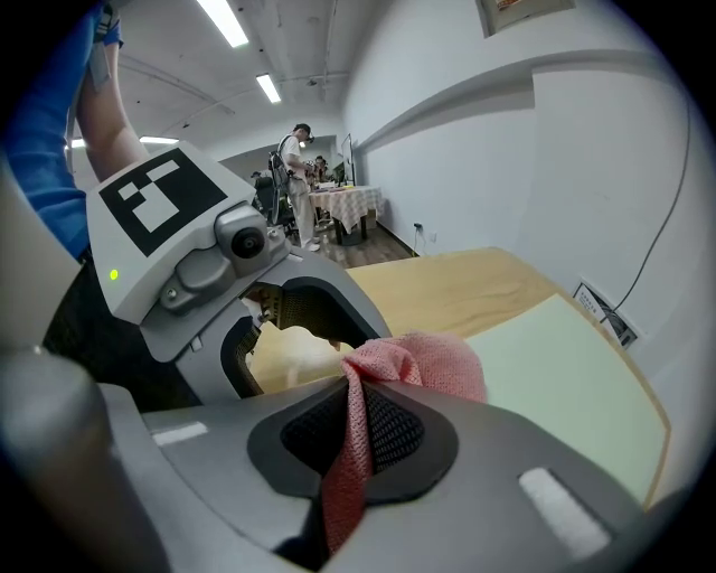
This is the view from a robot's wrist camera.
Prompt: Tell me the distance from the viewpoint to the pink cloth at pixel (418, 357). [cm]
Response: 11.2 centimetres

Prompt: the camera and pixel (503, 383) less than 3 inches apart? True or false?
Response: false

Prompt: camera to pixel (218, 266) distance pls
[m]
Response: 0.070 metres

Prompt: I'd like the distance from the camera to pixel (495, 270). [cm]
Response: 31.3 centimetres

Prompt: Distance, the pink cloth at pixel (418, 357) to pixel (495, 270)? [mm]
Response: 345 millimetres

